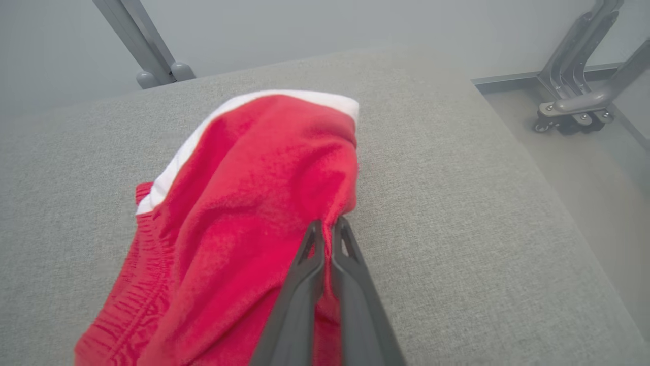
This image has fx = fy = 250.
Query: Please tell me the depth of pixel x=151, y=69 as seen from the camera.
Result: Close to 49.1 cm.
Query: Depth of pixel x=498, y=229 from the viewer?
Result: Its depth is about 16.3 cm.
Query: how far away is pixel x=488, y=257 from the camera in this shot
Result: Depth: 15.5 cm.
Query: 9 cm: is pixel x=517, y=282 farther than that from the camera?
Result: yes
